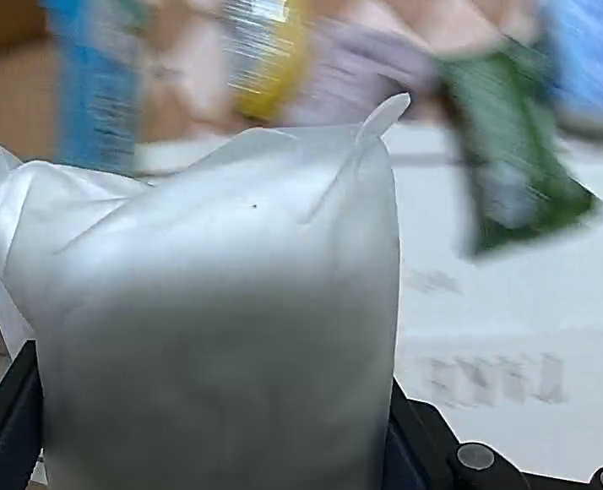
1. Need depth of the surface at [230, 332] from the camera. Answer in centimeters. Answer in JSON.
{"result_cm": 9.3}
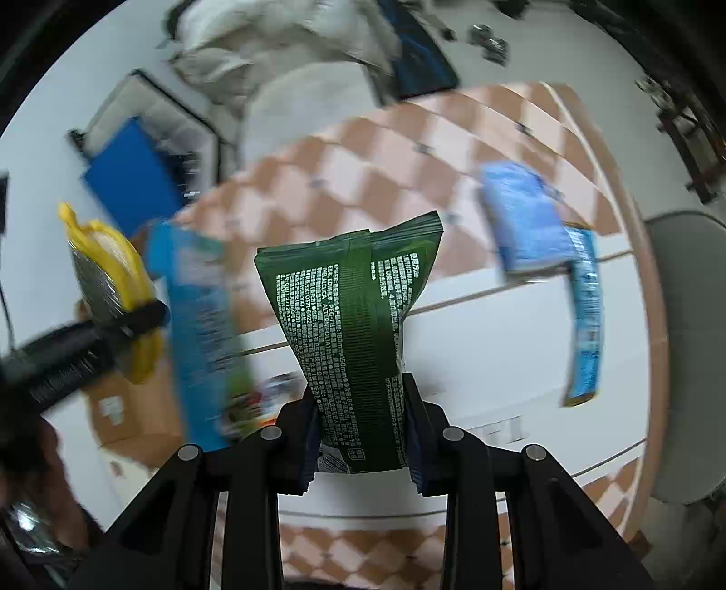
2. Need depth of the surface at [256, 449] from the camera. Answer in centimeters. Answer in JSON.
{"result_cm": 6.6}
